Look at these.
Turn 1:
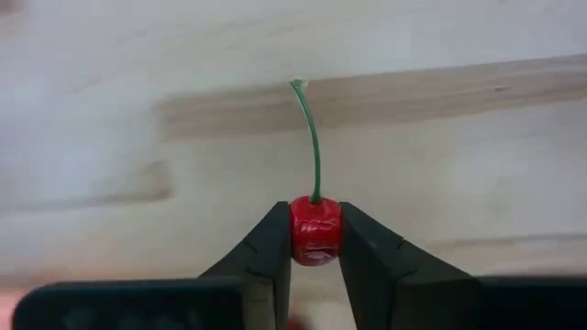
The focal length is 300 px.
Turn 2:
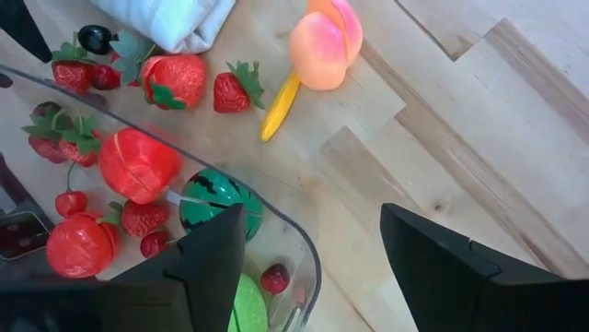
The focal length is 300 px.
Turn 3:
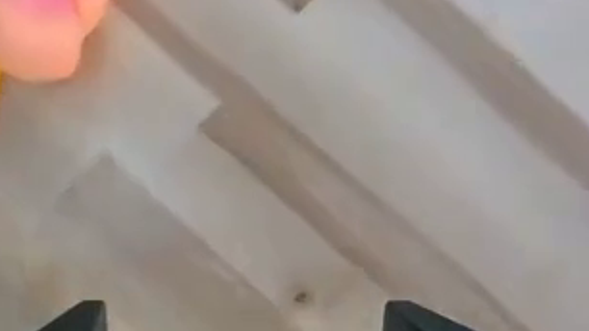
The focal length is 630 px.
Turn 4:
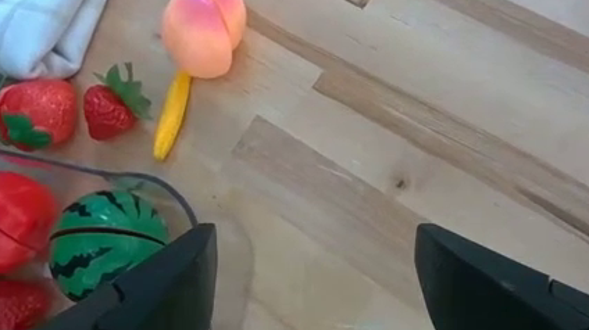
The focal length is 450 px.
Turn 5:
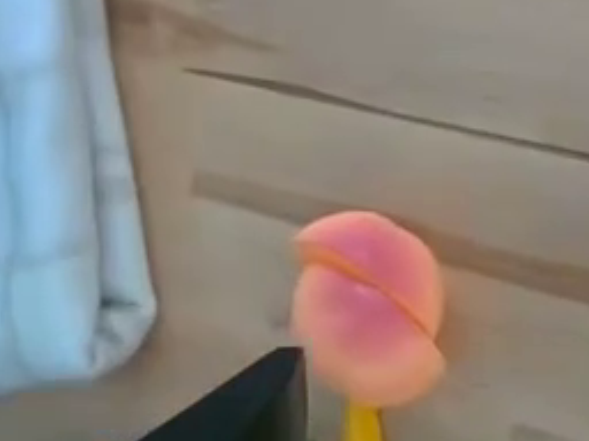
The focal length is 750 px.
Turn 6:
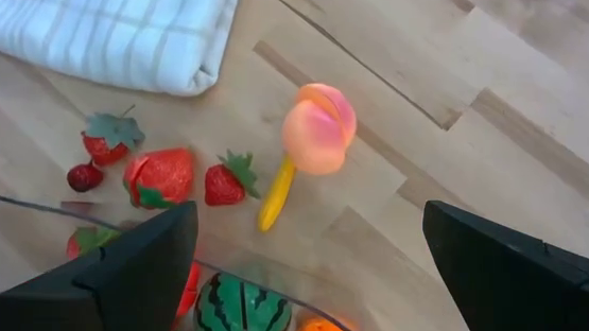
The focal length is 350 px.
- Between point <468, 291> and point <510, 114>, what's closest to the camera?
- Point <468, 291>.
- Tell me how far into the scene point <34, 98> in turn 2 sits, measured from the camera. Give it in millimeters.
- 288 mm.
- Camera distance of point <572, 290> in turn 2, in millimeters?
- 43 mm.
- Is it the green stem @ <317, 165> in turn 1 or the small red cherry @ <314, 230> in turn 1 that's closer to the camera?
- The small red cherry.
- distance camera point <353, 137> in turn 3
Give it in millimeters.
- 246 mm.
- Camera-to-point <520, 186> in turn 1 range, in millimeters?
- 121 mm.
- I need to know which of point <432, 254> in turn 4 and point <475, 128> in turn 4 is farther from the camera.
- Point <475, 128> in turn 4.
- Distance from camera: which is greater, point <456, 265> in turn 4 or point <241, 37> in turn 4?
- Point <241, 37> in turn 4.
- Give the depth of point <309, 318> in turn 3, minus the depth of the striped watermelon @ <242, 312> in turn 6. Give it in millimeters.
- 36 mm.
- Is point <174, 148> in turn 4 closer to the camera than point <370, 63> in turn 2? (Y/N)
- N.
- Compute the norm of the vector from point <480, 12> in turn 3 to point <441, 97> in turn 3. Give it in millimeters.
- 36 mm.
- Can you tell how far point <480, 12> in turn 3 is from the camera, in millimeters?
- 256 mm.
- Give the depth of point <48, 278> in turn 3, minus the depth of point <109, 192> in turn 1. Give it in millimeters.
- 98 mm.
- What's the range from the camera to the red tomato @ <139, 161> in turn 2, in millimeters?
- 208 mm.
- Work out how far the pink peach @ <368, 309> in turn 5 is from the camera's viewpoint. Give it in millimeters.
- 214 mm.
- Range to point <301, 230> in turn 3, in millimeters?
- 241 mm.
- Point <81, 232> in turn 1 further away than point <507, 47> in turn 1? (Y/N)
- Y.
